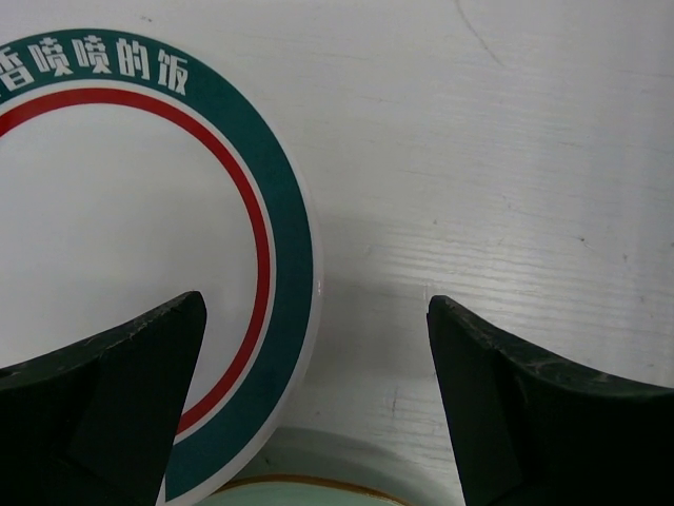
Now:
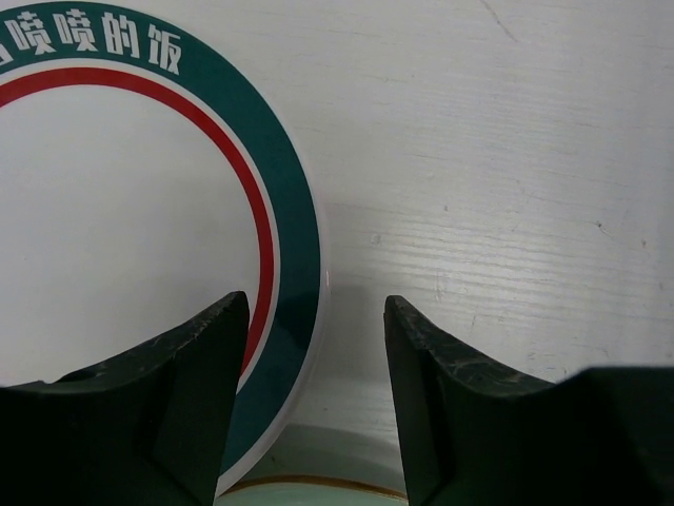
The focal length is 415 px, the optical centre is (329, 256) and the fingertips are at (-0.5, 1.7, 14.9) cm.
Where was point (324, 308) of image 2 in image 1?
[316, 315]
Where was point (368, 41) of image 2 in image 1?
[362, 65]
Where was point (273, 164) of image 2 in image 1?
[270, 178]
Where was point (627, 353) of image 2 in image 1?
[609, 363]
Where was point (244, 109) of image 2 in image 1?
[244, 127]
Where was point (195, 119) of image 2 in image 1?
[199, 135]
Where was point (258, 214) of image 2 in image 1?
[256, 225]
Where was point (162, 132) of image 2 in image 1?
[168, 147]
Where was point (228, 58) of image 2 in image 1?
[230, 80]
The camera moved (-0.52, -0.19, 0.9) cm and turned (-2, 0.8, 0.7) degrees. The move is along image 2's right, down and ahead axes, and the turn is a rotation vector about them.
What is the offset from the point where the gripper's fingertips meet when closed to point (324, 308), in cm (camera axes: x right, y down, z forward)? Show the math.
Match in image 1: (316, 315)
Lens distortion: small
Corrected for the turn = (316, 315) rotated by (2, -0.8, -0.7) degrees = (311, 301)
Shift in x = 311 - 324 = -13 px
Pixels from centre = 311 - 329 = -18 px
Depth = (focal length * move right - pixels from centre * move ahead) / shift = (415 * (-0.52) - (-18) * 0.9) / (-13) = (-215.8 - (-16.2)) / (-13) = -199.6 / (-13) = 15.4 cm
Right of the camera = (x - centre x) * depth / focal length = (324 - 329) * 15.4 / 415 = -0.2 cm
Down from the camera = (y - centre y) * depth / focal length = (308 - 256) * 15.4 / 415 = 1.9 cm
From the fingertips = (right, down, depth) - fingertips = (-0.2, 1.9, 15.4) - (-0.5, 1.7, 14.9) = (0.3, 0.2, 0.5) cm
If I closed now, would that point be between the fingertips? yes
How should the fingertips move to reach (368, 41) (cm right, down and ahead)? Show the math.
Match in image 1: (362, 65)
Lens distortion: small
Corrected for the turn = (362, 65) rotated by (2, -0.8, -0.7) degrees = (354, 47)
Shift in x = 354 - 368 = -14 px
Pixels from centre = 354 - 329 = 25 px
Depth = (focal length * move right - pixels from centre * move ahead) / shift = (415 * (-0.52) - 25 * 0.9) / (-14) = (-215.8 - 22.5) / (-14) = -238.3 / (-14) = 17.0 cm
Right of the camera = (x - centre x) * depth / focal length = (368 - 329) * 17.0 / 415 = 1.6 cm
Down from the camera = (y - centre y) * depth / focal length = (41 - 256) * 17.0 / 415 = -8.8 cm
From the fingertips = (right, down, depth) - fingertips = (1.6, -8.8, 17.0) - (-0.5, 1.7, 14.9) = (2.1, -10.5, 2.1) cm
If I closed now, would that point be between the fingertips? no
